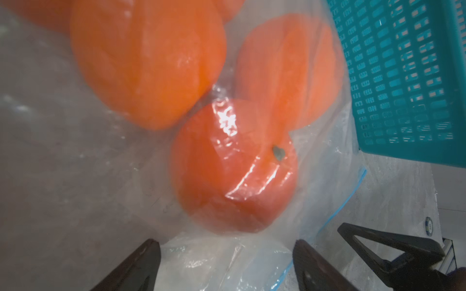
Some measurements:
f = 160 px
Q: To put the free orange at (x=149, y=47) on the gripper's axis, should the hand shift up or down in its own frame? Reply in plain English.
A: To aim directly at the free orange at (x=149, y=47), the end effector must shift, in its own frame, up.
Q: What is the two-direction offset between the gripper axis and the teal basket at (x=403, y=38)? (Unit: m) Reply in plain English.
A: The alignment correction needed for the teal basket at (x=403, y=38) in the gripper's frame is 0.183m right and 0.109m up.
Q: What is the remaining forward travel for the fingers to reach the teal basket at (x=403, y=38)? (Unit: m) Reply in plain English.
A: In the pointing direction, the distance still to close between the jaws and the teal basket at (x=403, y=38) is 0.138m.
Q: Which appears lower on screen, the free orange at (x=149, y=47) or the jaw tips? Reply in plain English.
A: In the photo, the jaw tips appear lower than the free orange at (x=149, y=47).
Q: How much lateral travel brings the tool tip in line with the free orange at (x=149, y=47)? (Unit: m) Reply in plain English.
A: Centering the tool tip on the free orange at (x=149, y=47) calls for a sideways translation of 0.030m left.
